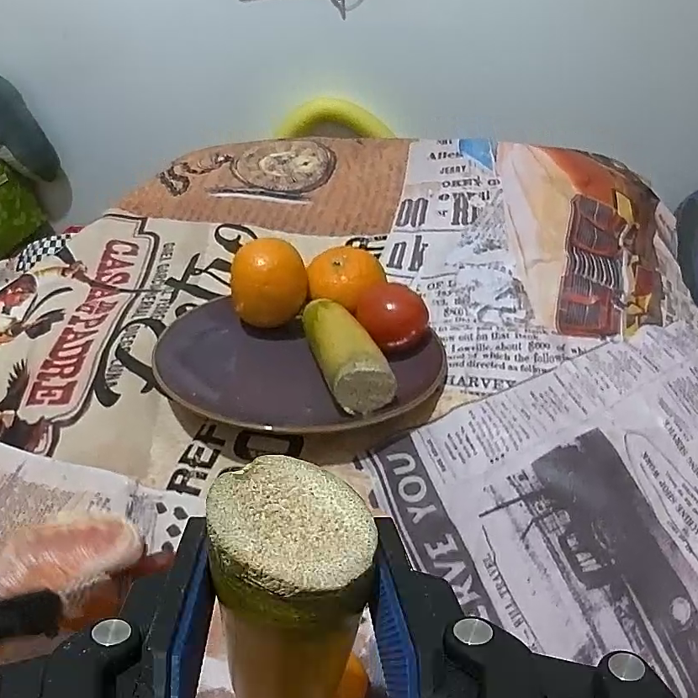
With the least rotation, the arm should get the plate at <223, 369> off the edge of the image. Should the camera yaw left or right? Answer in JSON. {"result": "right"}
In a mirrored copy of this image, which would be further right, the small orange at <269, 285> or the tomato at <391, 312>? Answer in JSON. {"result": "the small orange"}
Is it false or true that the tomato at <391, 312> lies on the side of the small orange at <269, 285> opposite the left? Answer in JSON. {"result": "true"}
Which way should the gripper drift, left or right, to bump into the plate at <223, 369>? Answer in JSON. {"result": "left"}
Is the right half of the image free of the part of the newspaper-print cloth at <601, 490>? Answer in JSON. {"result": "no"}
